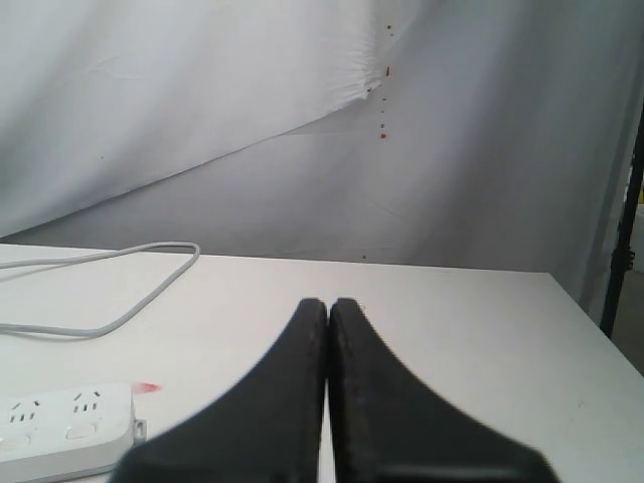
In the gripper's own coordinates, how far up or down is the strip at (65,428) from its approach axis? 18.4 centimeters down
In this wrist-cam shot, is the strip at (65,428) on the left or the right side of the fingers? Left
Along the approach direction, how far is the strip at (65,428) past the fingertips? Roughly 17.5 centimeters
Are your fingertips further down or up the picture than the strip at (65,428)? Up
